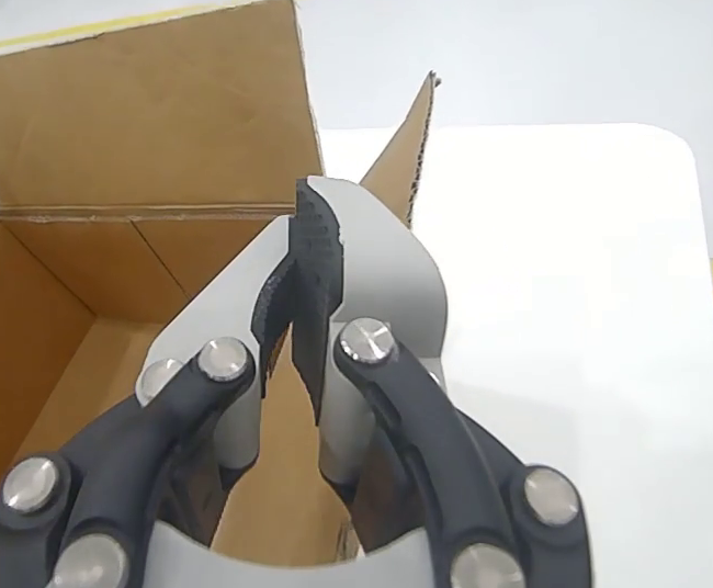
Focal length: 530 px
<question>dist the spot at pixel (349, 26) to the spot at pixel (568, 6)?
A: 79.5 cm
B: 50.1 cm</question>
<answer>A</answer>
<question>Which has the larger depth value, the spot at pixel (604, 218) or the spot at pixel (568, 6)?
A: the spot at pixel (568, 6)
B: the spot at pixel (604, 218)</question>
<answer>A</answer>
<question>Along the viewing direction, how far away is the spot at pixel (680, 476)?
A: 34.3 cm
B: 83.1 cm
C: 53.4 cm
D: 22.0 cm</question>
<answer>A</answer>
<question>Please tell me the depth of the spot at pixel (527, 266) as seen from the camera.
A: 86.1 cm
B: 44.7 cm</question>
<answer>B</answer>
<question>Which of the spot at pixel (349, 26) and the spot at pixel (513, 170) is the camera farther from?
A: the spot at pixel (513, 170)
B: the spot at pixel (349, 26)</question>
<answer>B</answer>
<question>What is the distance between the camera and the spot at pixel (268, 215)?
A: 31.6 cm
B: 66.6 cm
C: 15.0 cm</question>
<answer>A</answer>
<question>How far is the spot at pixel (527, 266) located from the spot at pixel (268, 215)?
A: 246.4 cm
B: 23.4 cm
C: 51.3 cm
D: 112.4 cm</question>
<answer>B</answer>
